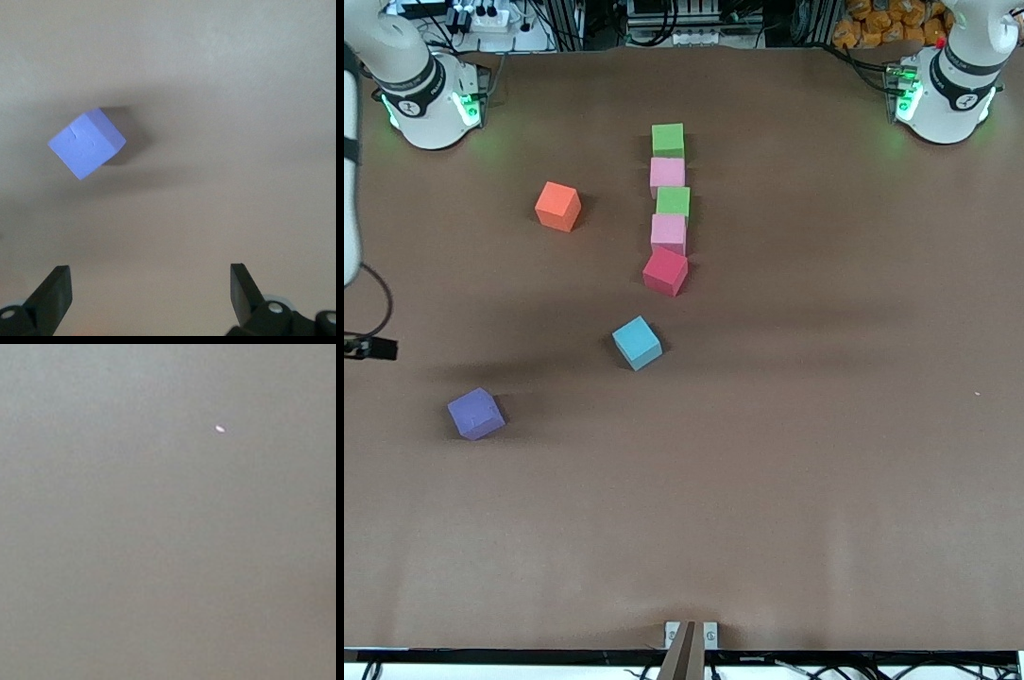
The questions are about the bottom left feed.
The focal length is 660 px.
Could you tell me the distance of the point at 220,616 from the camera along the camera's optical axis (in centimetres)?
64.1

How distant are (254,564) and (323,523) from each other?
77 millimetres

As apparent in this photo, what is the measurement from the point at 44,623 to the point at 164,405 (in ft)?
0.808

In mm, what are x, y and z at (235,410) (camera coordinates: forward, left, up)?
(608, -64, 94)

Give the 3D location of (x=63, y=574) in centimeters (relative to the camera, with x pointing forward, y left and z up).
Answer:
(65.6, 10.0, -6.1)

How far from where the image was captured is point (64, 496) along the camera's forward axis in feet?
2.112

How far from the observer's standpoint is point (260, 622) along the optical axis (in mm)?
636

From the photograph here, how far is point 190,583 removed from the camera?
640 mm

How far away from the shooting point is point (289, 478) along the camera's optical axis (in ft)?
2.004

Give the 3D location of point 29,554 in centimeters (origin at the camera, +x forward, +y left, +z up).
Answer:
(65.7, 13.3, -4.1)

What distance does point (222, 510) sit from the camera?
0.625 meters

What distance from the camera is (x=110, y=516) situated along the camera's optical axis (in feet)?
2.101

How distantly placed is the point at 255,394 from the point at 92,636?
0.287 m

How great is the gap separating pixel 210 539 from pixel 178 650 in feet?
0.385

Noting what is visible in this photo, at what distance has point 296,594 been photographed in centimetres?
62.7

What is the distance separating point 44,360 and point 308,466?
26.5cm

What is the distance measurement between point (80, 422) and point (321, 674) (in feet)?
1.111

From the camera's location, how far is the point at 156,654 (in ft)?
2.151
